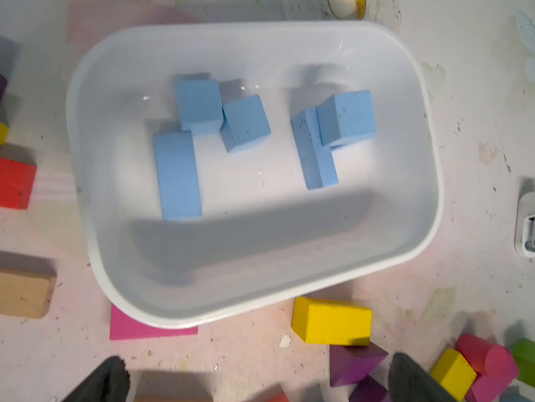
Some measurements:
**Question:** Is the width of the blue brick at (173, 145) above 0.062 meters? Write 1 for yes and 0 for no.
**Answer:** 0

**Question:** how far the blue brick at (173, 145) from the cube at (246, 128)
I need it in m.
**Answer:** 0.055 meters

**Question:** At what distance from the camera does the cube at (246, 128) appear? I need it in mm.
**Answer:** 220 millimeters

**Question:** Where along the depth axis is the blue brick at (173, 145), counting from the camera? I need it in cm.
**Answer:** 21.8 centimeters

